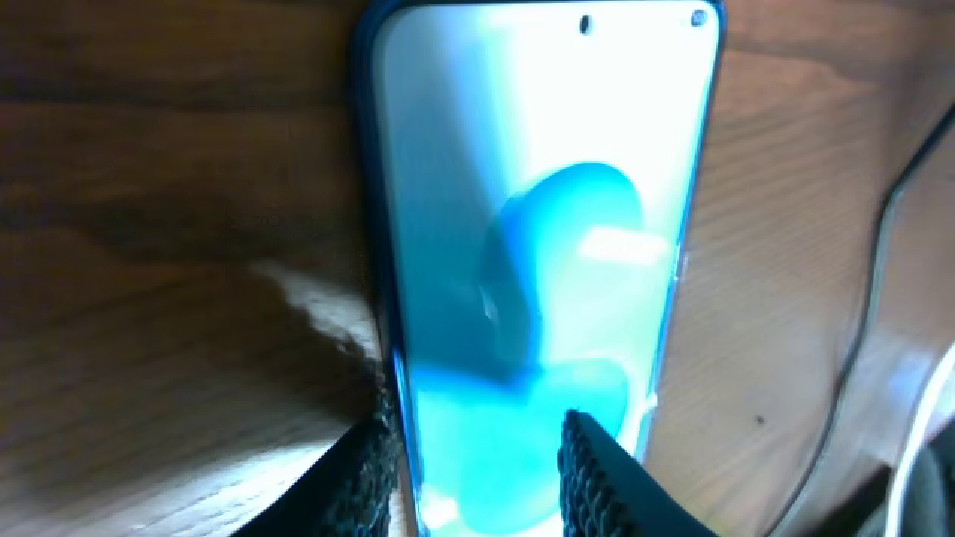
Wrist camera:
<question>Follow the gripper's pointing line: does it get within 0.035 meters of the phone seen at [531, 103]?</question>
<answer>No</answer>
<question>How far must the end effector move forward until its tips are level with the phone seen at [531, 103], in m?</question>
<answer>Around 0.012 meters</answer>
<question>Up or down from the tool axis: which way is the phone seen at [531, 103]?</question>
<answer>Up</answer>
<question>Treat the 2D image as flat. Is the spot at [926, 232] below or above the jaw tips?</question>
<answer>Above</answer>
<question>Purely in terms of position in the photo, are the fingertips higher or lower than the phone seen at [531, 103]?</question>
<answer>Lower</answer>
